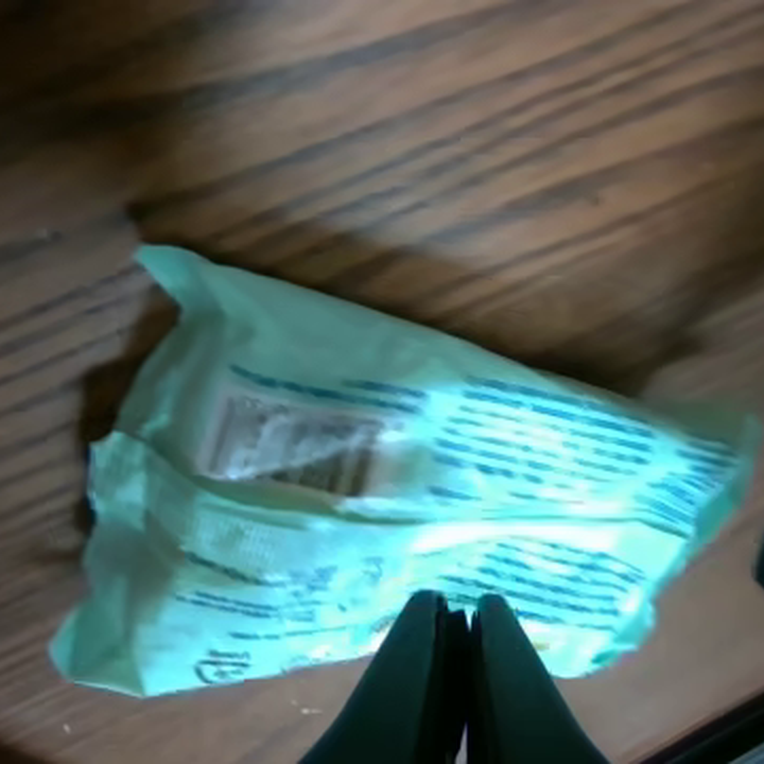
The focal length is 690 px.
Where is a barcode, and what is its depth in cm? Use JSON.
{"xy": [285, 444], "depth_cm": 10.0}
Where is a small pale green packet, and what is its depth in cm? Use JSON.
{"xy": [342, 465], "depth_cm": 10.5}
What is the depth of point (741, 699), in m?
0.339
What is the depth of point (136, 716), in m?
0.161
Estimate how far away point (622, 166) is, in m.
0.118
